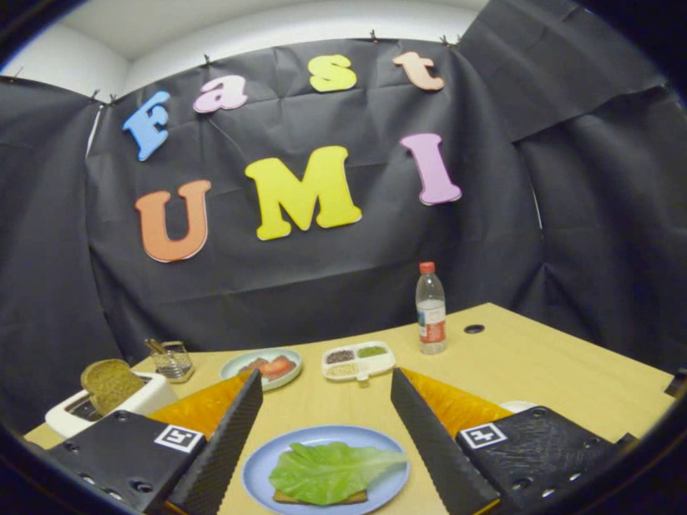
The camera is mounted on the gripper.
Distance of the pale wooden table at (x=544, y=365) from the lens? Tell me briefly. Roughly 35.0 centimeters from the viewpoint.
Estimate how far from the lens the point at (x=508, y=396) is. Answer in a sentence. The depth is 31.0 centimeters.
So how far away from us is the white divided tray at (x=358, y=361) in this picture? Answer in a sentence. The camera is 56.1 centimeters from the white divided tray at (x=358, y=361).
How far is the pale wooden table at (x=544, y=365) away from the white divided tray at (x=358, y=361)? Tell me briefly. Approximately 40.3 centimeters.
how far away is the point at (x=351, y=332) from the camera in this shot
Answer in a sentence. It's 88.7 centimeters away.
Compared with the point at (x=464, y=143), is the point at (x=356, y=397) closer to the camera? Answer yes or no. Yes.
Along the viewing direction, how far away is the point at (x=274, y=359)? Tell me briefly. Roughly 62.8 centimeters.
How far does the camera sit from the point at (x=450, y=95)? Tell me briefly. 86.4 centimeters from the camera.
